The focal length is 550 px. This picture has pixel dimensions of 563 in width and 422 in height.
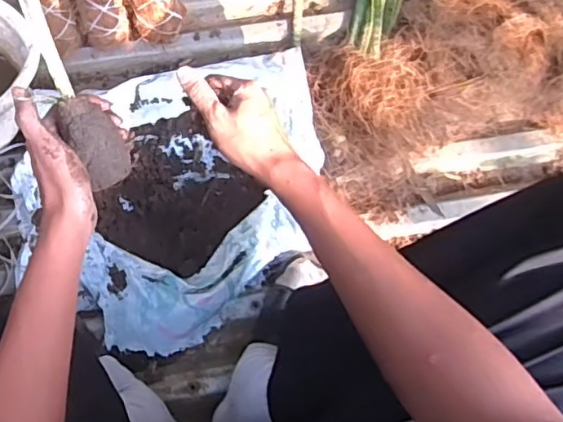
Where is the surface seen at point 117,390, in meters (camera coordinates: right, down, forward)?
(-0.180, 0.190, 0.611)

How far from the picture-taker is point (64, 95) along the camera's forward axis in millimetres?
438

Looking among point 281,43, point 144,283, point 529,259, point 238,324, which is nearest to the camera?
point 529,259

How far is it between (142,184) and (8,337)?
38.2 cm

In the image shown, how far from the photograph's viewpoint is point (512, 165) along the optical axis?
0.926 meters

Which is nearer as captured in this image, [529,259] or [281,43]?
[529,259]

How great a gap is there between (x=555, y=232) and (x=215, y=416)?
0.426m

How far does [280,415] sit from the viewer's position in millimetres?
628

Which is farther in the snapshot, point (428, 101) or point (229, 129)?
point (428, 101)

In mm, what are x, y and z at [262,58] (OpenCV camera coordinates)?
(-30, -229, 818)

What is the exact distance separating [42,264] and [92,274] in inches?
11.45

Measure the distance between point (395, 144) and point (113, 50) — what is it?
437 mm

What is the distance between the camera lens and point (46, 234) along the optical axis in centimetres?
42.9

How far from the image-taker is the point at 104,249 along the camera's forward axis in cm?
70.7

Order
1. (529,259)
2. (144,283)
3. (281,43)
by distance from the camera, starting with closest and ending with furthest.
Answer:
1. (529,259)
2. (144,283)
3. (281,43)

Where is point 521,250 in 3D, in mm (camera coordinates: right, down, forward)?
(169, 23, 472)

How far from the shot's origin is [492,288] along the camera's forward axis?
0.481m

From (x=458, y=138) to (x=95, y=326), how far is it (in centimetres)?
56.2

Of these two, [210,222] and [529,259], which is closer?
[529,259]

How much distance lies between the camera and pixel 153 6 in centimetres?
76.6

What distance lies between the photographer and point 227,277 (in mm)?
714

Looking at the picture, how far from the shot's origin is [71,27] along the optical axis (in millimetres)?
760

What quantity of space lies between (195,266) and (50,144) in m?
0.331
